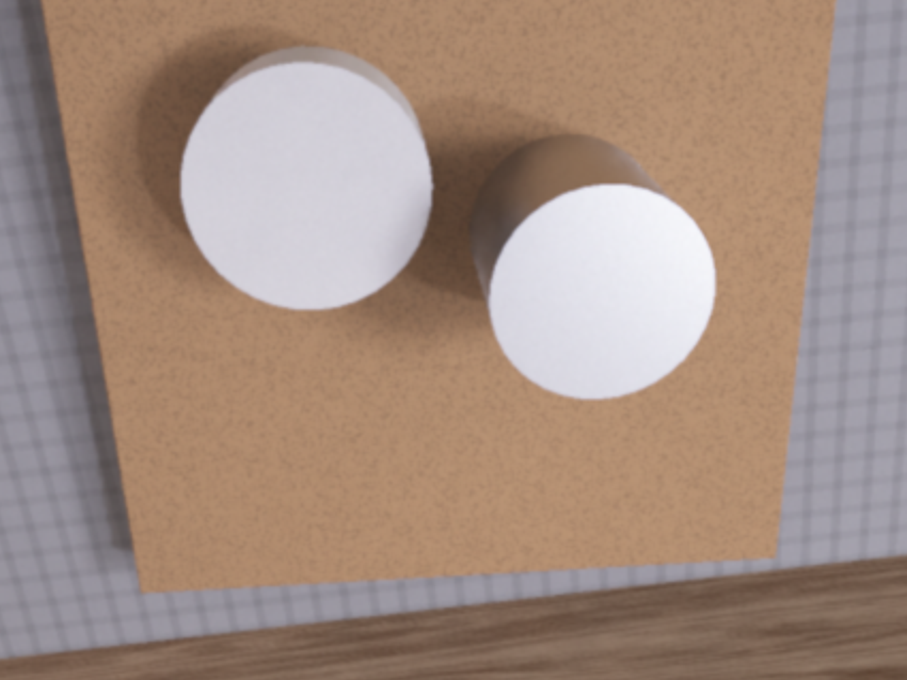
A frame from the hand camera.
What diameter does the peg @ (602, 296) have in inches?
1.8
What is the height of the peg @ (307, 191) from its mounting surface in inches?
1.0
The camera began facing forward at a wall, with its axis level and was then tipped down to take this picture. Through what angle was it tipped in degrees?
68
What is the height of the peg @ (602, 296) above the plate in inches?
1.9
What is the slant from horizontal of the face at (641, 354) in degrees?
0
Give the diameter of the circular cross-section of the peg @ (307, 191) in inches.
2.1
